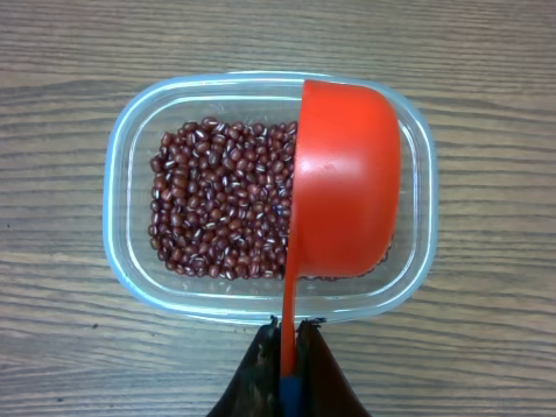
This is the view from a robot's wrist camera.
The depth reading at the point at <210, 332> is 249 millimetres.
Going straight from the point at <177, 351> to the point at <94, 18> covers 232 millimetres.
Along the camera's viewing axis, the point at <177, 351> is 249 millimetres out.
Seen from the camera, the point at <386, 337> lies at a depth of 244 millimetres.
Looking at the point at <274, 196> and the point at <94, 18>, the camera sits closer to the point at <274, 196>.
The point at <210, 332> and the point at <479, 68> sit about 255 millimetres from each other.
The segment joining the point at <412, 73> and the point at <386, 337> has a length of 178 millimetres.
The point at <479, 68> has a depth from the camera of 252 millimetres.
